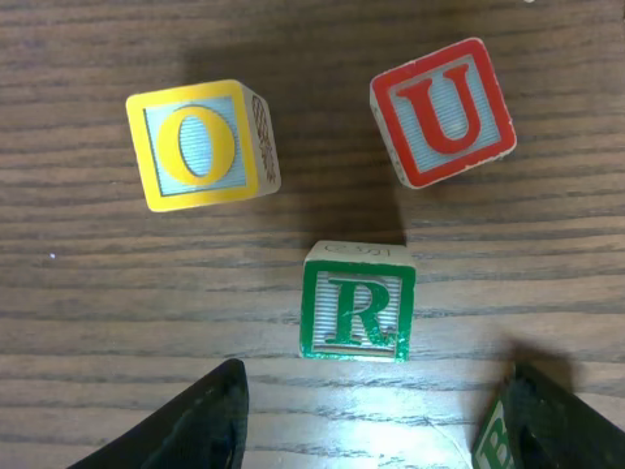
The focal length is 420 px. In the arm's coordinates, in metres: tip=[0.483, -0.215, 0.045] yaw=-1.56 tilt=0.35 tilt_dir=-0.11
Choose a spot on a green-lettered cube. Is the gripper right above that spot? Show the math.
Green-lettered cube: at (360, 275)
Going straight down, the gripper lands at: (366, 351)
Offset right in the picture ~ -0.002 m
Offset up in the picture ~ 0.021 m
Picture right, in the arm's axes = (cos(yaw), sin(yaw)) = (cos(-1.56), sin(-1.56)) = (0.011, -1.000)
Picture up, in the arm's axes = (-sin(yaw), cos(yaw)) = (1.000, 0.011)
Move = offset right * picture right + offset up * picture up = -0.002 * (0.011, -1.000) + 0.021 * (1.000, 0.011) = (0.021, 0.002) m
Target = tip + move = (0.483, -0.215) + (0.021, 0.002) = (0.504, -0.213) m
Length of the move = sqrt(0.021**2 + 0.002**2) = 0.021 m
Lined up (within 0.02 m)? 0.021 >= 0.02, so no
